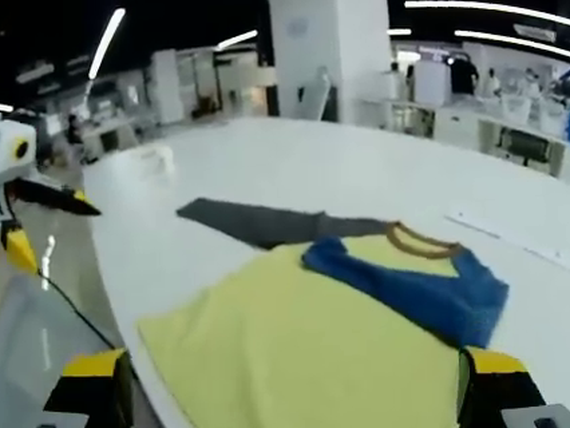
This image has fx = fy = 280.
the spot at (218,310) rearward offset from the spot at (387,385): 4.7 inches
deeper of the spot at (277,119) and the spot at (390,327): the spot at (277,119)
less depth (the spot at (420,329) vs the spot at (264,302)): the spot at (420,329)
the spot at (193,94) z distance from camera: 233.6 inches
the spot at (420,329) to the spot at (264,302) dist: 7.9 inches
